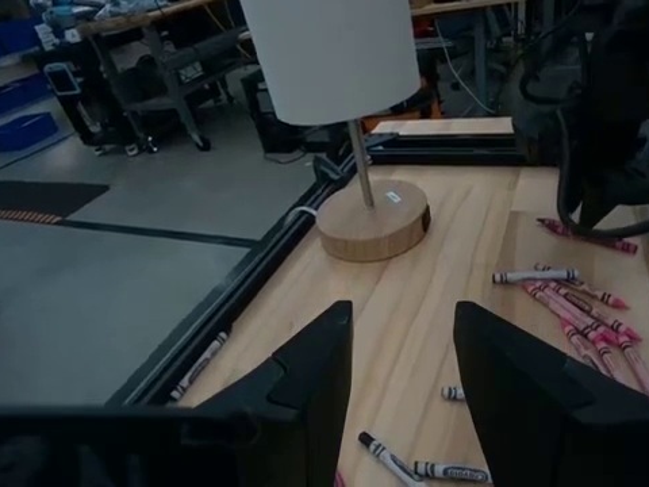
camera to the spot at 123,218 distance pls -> 2846 millimeters
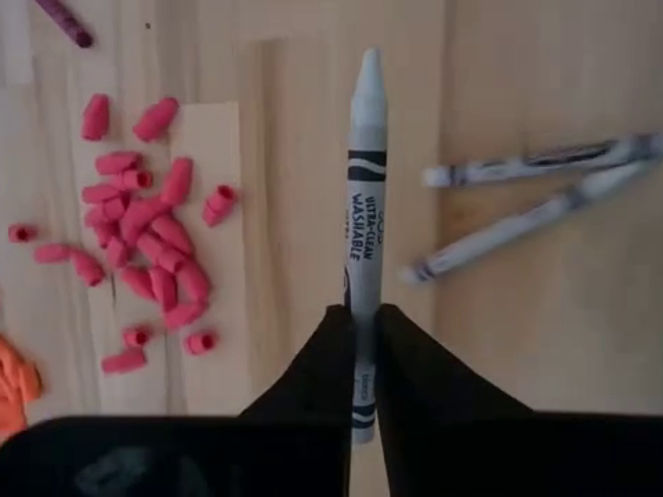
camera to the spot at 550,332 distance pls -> 178 millimeters
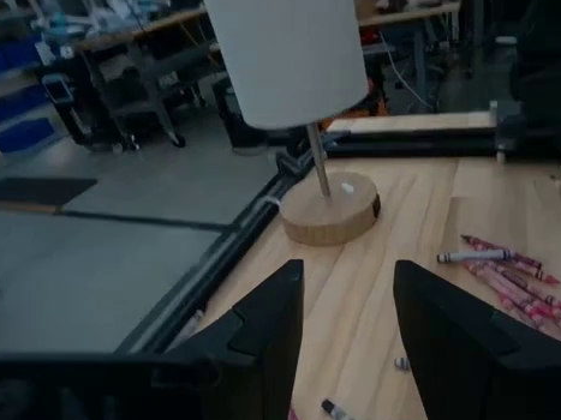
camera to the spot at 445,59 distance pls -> 3231 millimeters
